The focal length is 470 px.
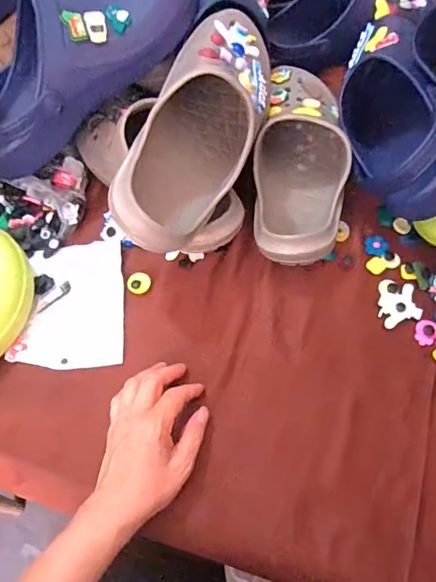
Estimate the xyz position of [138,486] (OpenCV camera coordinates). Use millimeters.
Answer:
(-63, 155, 372)

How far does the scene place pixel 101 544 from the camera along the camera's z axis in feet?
1.16

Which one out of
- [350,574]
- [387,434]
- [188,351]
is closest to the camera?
[350,574]

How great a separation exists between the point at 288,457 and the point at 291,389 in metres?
0.06

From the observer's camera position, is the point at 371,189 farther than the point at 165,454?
Yes

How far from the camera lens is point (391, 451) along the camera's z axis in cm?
42.6

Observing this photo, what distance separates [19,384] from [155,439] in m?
0.17

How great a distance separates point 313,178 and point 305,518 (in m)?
0.37

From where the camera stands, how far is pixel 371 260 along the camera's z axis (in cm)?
52.1

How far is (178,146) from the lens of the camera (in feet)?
1.61

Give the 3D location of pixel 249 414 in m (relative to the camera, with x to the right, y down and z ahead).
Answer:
(0.030, 0.119, 0.453)

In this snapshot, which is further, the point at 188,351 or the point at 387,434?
the point at 188,351

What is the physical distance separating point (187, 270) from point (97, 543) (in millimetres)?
279

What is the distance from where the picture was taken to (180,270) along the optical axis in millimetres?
525

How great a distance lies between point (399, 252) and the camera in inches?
20.73

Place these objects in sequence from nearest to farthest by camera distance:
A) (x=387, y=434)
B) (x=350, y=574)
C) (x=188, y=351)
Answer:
1. (x=350, y=574)
2. (x=387, y=434)
3. (x=188, y=351)

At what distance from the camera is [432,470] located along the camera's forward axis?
1.369 feet

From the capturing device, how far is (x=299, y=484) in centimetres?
42.0

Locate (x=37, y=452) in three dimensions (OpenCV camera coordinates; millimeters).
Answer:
(-171, 153, 446)

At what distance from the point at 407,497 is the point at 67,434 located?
12.47 inches

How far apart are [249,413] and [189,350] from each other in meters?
0.09

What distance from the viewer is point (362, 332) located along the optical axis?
0.48 metres
